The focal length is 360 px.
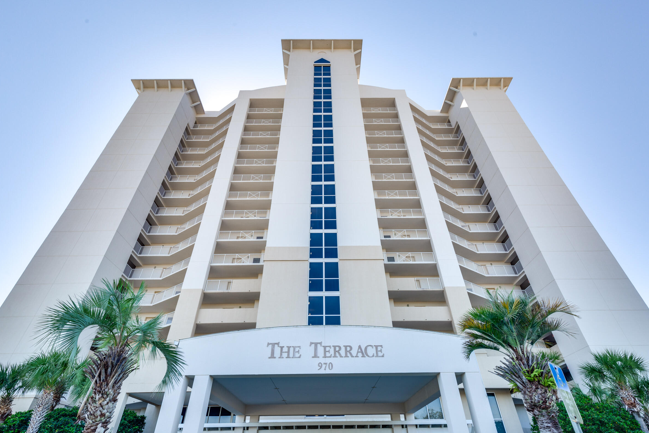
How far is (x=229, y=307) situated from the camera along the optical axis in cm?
2903

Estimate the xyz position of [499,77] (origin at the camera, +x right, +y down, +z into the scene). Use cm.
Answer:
(1970, -1562, 4099)

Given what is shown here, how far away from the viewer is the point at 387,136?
38410 mm

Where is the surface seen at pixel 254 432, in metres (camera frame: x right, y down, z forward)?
(-3.81, 11.67, 19.70)

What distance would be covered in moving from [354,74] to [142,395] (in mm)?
35123

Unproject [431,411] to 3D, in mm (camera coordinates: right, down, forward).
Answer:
(7062, 12870, 24176)

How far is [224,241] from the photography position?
2932 centimetres

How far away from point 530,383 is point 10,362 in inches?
1070

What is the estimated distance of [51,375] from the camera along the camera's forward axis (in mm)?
14855

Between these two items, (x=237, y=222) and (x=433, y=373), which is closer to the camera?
(x=433, y=373)

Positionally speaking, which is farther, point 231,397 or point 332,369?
point 231,397

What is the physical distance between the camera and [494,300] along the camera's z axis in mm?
12795

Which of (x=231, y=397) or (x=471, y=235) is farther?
(x=471, y=235)

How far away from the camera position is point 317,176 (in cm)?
3030

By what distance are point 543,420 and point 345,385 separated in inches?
264

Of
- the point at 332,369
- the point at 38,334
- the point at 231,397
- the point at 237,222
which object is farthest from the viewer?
the point at 237,222

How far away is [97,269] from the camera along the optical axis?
1022 inches

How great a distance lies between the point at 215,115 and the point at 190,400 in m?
38.8

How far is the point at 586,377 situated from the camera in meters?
18.9

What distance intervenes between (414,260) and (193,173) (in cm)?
2468

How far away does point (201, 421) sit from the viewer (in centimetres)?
1161

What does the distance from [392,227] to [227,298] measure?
49.9 ft

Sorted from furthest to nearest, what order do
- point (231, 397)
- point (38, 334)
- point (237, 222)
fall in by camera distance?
point (237, 222), point (38, 334), point (231, 397)
